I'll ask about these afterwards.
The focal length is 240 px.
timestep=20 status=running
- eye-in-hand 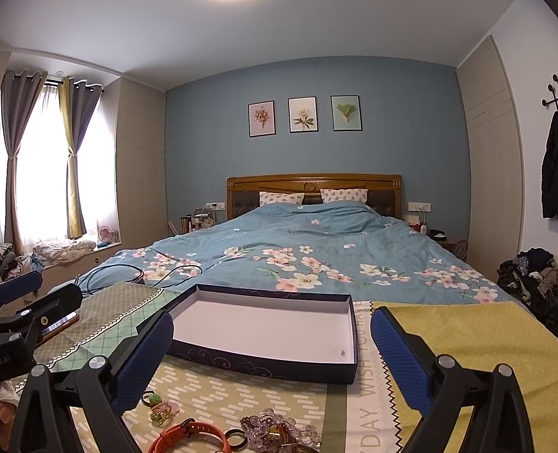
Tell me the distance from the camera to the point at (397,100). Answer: The camera is 209 cm from the point at (397,100).
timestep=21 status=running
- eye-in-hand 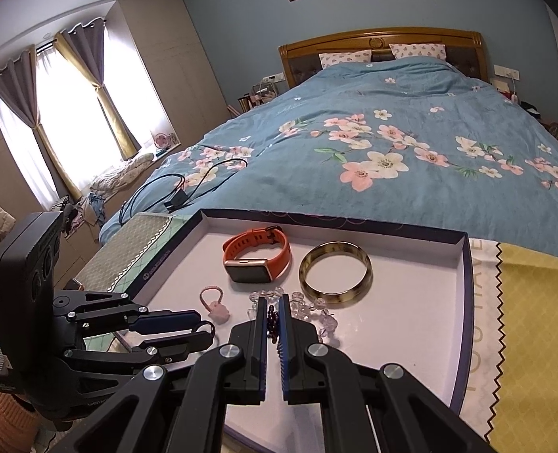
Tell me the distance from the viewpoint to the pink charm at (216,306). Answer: About 20 cm from the camera.
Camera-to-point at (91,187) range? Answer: It's 174 cm away.
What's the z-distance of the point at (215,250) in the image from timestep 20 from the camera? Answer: I'd estimate 116 cm.
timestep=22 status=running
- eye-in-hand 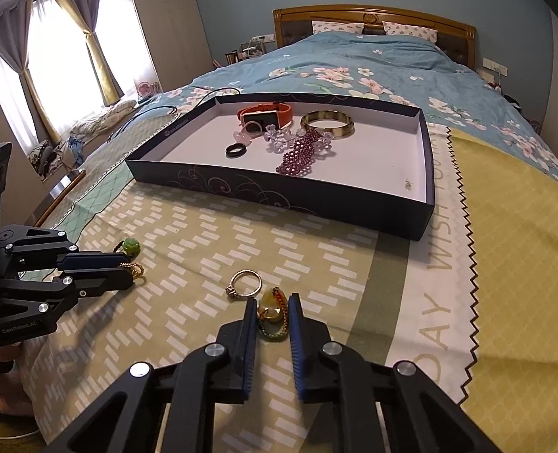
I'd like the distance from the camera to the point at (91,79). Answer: Approximately 154 cm.
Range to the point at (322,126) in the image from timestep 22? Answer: Estimated at 27 cm.
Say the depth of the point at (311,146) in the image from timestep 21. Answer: The point at (311,146) in the image from timestep 21 sits about 54 cm away.
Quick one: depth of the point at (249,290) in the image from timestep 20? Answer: Roughly 44 cm from the viewpoint.
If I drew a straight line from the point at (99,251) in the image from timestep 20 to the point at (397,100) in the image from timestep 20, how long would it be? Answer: approx 339 cm
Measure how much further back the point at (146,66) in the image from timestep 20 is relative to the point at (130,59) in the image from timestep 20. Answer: 27 cm, approximately.
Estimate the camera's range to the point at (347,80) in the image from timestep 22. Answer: The point at (347,80) in the image from timestep 22 sits about 59 cm away.
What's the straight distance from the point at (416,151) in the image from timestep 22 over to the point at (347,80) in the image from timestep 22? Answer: About 51 cm, straight-line.
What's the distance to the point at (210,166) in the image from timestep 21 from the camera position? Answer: 86 cm, roughly.
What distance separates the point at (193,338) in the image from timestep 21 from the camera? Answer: The camera is 16 cm from the point at (193,338) in the image from timestep 21.
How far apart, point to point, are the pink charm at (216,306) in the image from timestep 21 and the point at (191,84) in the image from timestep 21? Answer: Straight line: 273 cm.
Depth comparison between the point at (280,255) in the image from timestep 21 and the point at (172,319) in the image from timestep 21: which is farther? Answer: The point at (280,255) in the image from timestep 21 is more distant.
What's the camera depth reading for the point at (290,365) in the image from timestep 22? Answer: 10 cm from the camera.
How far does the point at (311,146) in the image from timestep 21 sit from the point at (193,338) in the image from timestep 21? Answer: 48 cm or so.
